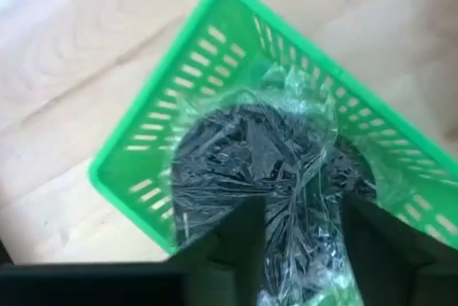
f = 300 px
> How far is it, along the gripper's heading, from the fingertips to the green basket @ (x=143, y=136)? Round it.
About 0.05 meters.
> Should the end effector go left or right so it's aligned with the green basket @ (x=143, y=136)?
Pretty sure it's left.
